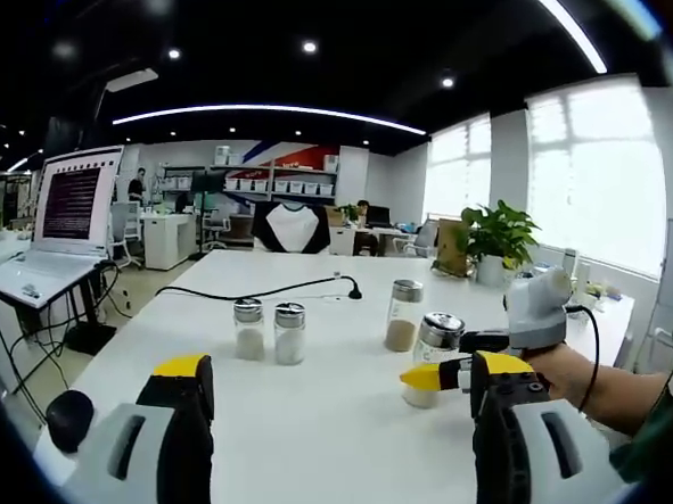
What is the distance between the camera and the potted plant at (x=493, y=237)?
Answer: 0.80 meters.
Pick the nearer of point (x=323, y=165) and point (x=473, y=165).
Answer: Point (x=473, y=165).
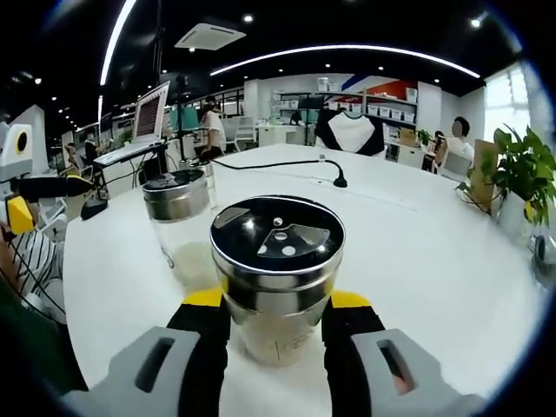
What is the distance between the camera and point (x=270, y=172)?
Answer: 0.55 meters.
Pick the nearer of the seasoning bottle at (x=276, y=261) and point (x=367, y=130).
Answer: The seasoning bottle at (x=276, y=261).
